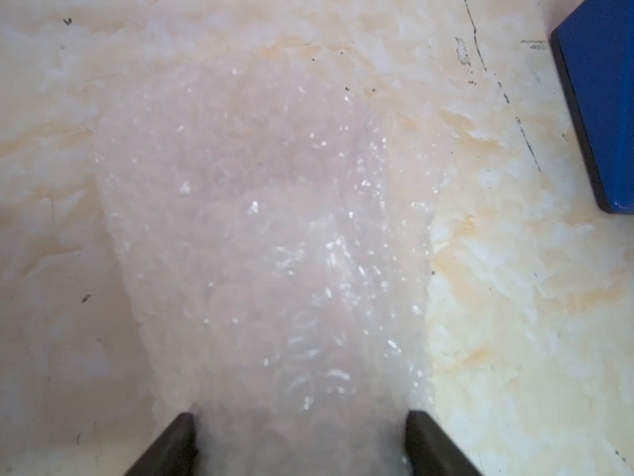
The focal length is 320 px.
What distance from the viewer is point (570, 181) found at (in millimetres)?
240

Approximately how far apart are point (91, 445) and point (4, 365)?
4.9 centimetres

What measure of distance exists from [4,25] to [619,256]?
15.88 inches

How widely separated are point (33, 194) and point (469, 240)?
241 mm

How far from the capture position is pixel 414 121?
0.719ft

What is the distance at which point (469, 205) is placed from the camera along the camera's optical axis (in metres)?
0.21

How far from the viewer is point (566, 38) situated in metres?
0.27

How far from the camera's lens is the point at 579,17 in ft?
0.84

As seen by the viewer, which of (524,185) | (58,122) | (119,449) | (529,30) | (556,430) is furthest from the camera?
(529,30)

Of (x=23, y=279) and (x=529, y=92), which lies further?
(x=529, y=92)

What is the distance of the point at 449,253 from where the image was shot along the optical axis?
19.8 cm

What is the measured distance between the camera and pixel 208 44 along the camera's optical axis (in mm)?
195

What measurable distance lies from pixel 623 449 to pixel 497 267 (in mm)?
120

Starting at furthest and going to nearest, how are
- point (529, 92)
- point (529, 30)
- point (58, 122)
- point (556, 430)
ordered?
point (529, 30) → point (529, 92) → point (556, 430) → point (58, 122)

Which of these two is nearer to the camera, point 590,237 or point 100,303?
point 100,303

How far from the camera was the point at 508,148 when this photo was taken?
234 mm

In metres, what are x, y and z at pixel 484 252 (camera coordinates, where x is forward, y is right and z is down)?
(0.205, 0.104, 0.009)

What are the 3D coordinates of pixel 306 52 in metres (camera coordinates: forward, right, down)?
(0.213, -0.007, -0.114)

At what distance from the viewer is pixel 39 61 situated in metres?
0.17

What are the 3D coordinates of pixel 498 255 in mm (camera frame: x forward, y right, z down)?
(207, 114, 10)

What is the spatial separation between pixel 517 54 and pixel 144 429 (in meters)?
0.34

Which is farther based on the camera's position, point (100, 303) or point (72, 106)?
point (72, 106)

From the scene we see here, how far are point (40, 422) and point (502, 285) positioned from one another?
9.72 inches
